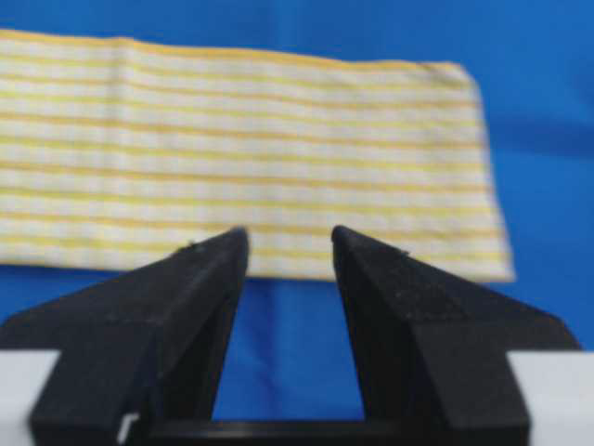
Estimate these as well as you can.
1. Depth to the surface at x=285, y=228, please. Roughly is fine. Reply in plain English.
Its depth is about 30 centimeters.
2. Is distance camera to the surface at x=55, y=106 smaller than 20 centimeters?
No.
3. What distance is the surface at x=105, y=290 from the camera at? Roughly is fine. Reply in plain English.
That's 9 centimeters.
4. depth from camera for the surface at x=449, y=116
Roughly is fine. Reply in plain English.
The camera is 34 centimeters from the surface at x=449, y=116.
5. Depth difference? the surface at x=554, y=69 vs. the surface at x=282, y=220. Roughly is fine. Reply in plain English.
The surface at x=554, y=69 is 7 centimeters farther back.
6. Let me know whether the surface at x=297, y=356 is farther from the camera than 70 centimeters.
No.
7. How far is the surface at x=554, y=69 from the surface at x=282, y=220? Roughly is fine. Reply in plain English.
The distance is about 21 centimeters.
